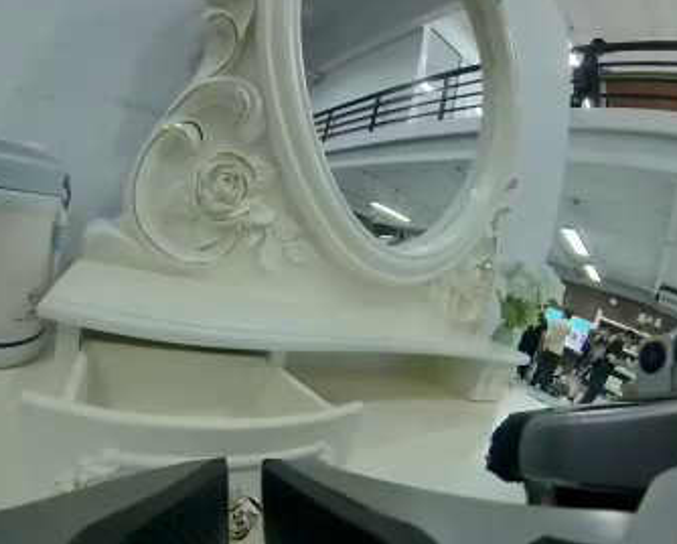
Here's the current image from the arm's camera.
1. The point at (x=106, y=342) nearer to the lens than the point at (x=442, y=169)? True or false?
True
2. Which would the camera see as farther away: the point at (x=17, y=445) or the point at (x=1, y=285)?
point at (x=1, y=285)
3. The point at (x=17, y=94) is less than 40cm from camera, true? True or false?
True
